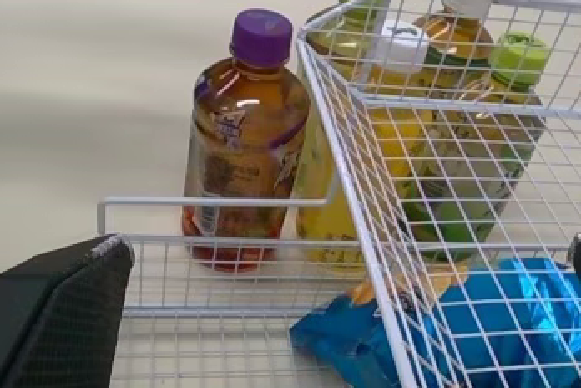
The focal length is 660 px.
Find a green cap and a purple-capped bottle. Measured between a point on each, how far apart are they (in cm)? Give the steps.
Green cap: pixel (528, 56), depth ≈ 33.9 cm
Purple-capped bottle: pixel (249, 102), depth ≈ 32.3 cm
Gap across the image ≈ 14.6 cm
Depth gap = 33.9 - 32.3 = 1.6 cm
Straight-line distance = sqrt(gap across the image^2 + depth gap^2) = sqrt(14.6^2 + 1.6^2) = 14.7 cm
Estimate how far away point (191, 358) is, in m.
0.338
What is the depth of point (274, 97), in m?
0.326
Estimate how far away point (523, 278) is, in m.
0.270
